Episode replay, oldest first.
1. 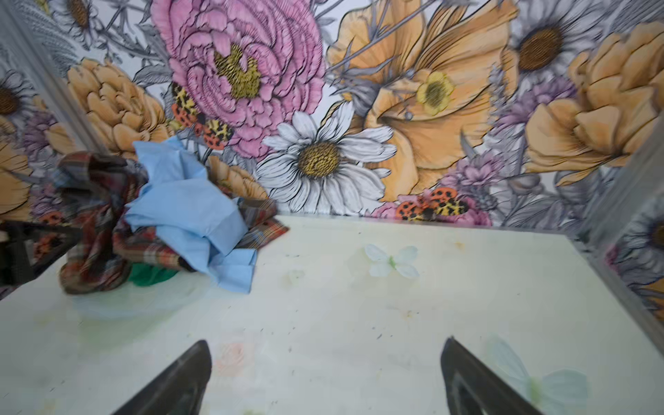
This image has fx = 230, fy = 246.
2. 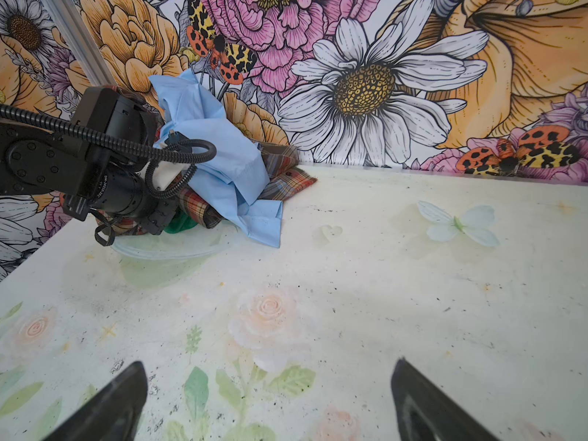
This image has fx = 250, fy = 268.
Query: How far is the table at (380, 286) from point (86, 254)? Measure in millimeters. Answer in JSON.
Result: {"value_mm": 540}
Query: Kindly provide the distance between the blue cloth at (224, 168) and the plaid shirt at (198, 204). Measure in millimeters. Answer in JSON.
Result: {"value_mm": 73}
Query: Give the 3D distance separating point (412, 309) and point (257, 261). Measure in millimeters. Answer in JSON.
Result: {"value_mm": 224}
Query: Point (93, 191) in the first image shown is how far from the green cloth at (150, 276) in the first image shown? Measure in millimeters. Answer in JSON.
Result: {"value_mm": 187}
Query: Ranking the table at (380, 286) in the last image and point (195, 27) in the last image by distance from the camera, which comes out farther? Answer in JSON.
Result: {"value": "point (195, 27) in the last image"}
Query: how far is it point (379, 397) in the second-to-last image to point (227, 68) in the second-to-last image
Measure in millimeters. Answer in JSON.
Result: {"value_mm": 585}
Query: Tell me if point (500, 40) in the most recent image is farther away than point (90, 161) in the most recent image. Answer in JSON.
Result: {"value": true}
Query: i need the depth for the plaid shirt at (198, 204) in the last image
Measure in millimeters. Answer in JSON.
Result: {"value_mm": 407}
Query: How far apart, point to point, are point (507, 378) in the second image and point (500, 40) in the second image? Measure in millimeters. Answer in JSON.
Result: {"value_mm": 398}
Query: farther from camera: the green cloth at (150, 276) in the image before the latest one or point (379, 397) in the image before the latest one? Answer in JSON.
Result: {"value": "green cloth at (150, 276) in the image before the latest one"}
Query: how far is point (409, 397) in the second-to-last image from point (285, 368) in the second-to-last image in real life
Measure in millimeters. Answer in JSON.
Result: {"value_mm": 167}
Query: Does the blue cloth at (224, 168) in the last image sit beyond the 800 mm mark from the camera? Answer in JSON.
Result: {"value": false}
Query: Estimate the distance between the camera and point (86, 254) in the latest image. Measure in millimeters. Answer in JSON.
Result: {"value_mm": 447}
